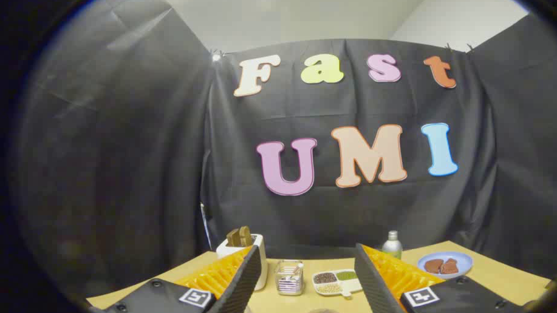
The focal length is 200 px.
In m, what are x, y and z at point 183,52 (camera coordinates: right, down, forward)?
(-0.570, -0.668, 0.876)

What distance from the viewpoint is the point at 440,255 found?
0.431 m

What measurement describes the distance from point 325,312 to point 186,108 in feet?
3.586

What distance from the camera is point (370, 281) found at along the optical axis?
0.081m

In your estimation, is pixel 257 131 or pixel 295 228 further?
pixel 257 131

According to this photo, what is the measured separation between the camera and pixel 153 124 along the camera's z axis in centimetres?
73.3

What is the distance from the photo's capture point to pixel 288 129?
37.21 inches

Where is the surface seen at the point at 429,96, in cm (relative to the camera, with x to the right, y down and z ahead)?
(77.9, -39.9, 79.6)

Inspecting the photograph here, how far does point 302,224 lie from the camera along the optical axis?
0.838 meters

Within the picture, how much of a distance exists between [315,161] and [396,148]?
0.386 meters

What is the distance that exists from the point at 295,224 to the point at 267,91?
0.779 meters

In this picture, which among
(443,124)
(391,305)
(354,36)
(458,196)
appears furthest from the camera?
(354,36)

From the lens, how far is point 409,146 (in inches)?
30.55

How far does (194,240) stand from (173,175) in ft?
1.206

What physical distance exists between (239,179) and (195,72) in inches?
29.36

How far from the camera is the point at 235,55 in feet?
3.805

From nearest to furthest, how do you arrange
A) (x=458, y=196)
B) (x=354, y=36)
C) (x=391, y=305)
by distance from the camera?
(x=391, y=305), (x=458, y=196), (x=354, y=36)

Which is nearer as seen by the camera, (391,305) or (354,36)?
(391,305)

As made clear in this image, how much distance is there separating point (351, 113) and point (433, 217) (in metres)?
0.697

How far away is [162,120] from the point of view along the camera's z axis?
78.3 centimetres

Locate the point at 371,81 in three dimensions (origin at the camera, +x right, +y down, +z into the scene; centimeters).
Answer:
(46.3, -46.4, 89.3)

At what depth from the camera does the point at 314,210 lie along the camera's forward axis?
0.836m

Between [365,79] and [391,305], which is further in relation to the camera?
[365,79]
